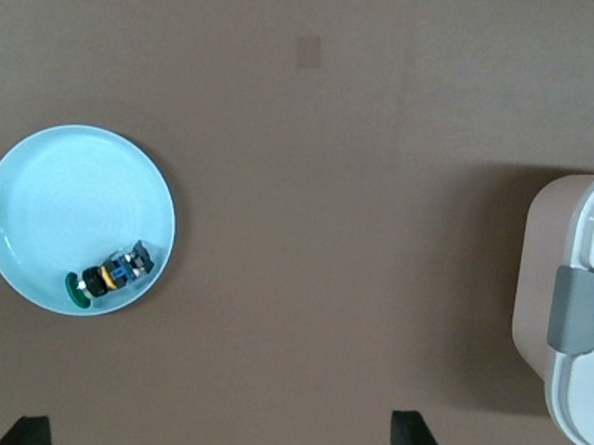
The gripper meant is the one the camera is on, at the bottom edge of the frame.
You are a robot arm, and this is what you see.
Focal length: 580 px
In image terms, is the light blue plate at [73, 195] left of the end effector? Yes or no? Yes
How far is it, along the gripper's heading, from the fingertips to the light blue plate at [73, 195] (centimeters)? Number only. 40.5
